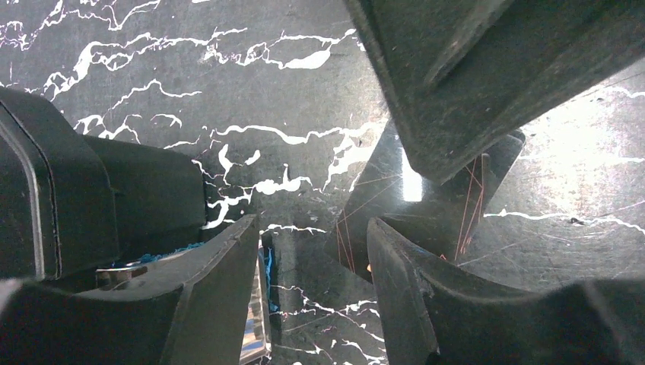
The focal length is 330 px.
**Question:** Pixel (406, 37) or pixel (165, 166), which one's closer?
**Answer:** Pixel (406, 37)

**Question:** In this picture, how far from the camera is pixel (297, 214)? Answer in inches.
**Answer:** 7.3 inches

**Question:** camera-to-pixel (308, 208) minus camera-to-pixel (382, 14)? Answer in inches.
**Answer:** 4.3 inches

